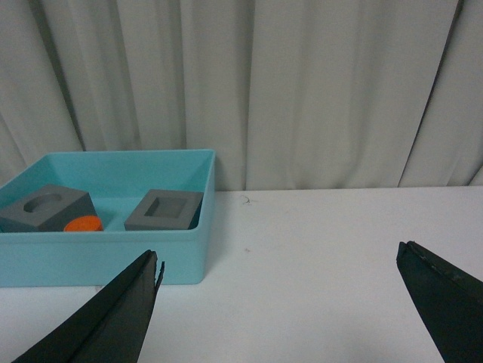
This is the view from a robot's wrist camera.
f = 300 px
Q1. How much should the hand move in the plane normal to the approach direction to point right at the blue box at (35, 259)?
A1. 27 cm to the left; 20 cm down

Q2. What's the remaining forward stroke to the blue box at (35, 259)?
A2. 21 cm

